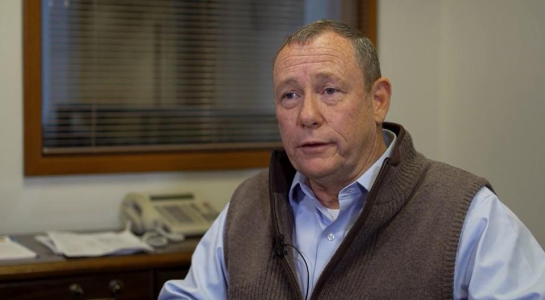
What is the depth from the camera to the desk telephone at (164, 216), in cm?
274.6
